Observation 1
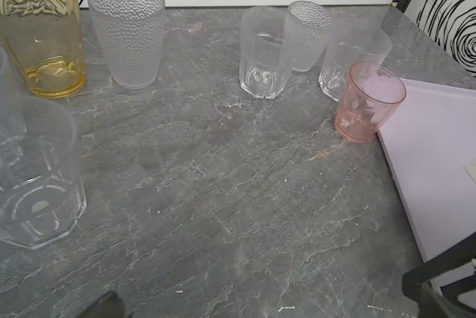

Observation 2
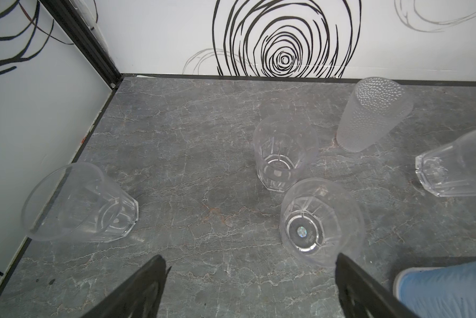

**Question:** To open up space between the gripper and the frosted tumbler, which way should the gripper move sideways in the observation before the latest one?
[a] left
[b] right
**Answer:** b

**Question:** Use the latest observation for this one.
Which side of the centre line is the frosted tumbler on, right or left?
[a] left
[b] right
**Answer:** b

